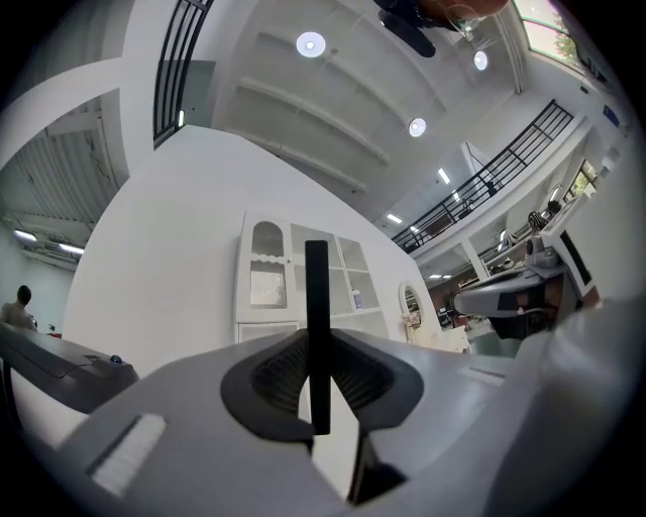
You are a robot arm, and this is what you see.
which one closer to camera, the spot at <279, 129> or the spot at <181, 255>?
The spot at <181, 255>
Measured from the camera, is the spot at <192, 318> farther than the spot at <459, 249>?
No
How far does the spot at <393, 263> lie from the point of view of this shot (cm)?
About 210 cm
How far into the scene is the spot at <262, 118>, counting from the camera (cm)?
About 321 cm
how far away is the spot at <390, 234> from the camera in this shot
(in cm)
About 708 cm
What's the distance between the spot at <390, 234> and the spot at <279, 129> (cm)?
About 636 cm
